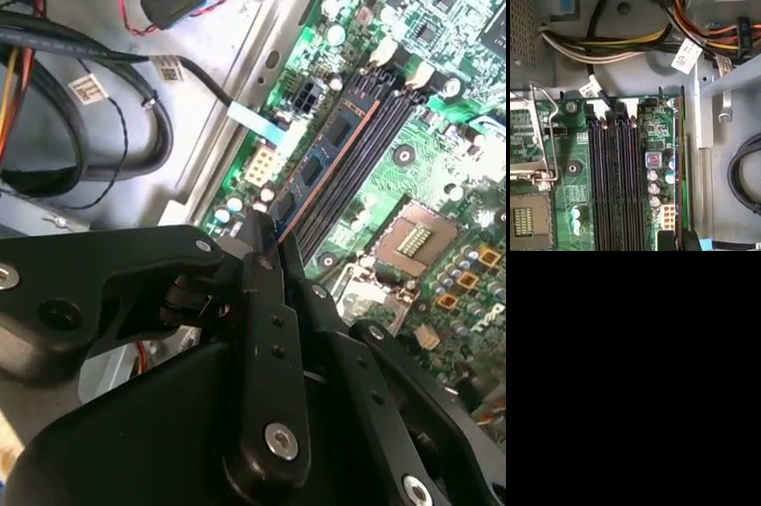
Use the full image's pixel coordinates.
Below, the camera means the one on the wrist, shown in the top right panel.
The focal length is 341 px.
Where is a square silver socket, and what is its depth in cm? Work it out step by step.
Location: (524, 220)
Edge pixels: (522, 194), (525, 250)
Apparent size = sqrt((525 - 522)**2 + (250 - 194)**2) = 56 px
Actual size ~ 4.0 cm
Distance = focal length * actual size / apparent size = 341 * 4.0 / 56 = 24.4 cm
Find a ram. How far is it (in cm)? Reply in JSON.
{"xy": [679, 167], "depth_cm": 23.6}
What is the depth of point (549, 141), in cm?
23.7
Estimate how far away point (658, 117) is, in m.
0.241
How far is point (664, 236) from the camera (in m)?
0.150
